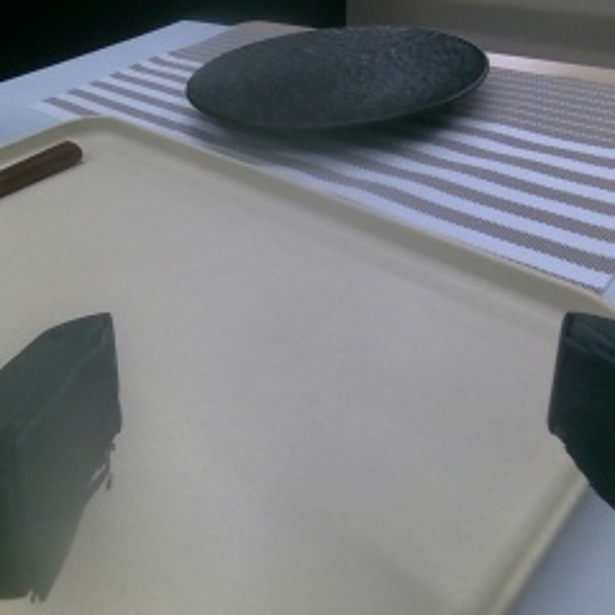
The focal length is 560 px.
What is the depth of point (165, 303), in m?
0.24
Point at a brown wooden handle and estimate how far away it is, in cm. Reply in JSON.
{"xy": [60, 157], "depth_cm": 35.1}
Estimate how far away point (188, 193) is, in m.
0.31
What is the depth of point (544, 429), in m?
0.17
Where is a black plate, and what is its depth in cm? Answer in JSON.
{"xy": [339, 78], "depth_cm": 41.6}
